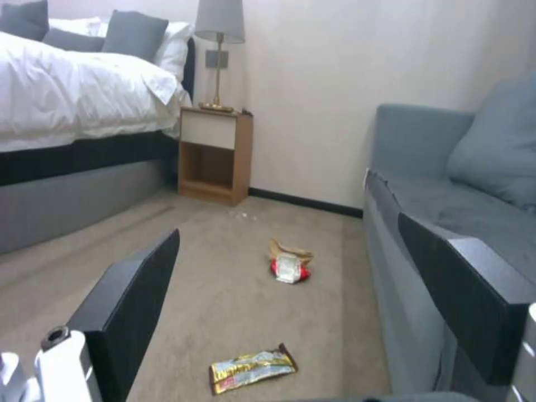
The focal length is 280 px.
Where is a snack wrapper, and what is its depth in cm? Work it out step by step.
Position in the image: (248, 369)
Endpoints: (210, 380), (291, 357)
Span in the image = √((291 - 210)² + (380 - 357)²) = 84 px
Real span ≈ 20.5 cm
Depth = focal length × real span / span in the image = 280 × 20.5 / 84 = 68.3 cm
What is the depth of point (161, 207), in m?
1.568
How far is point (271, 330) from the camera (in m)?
0.775
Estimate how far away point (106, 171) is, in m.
1.307
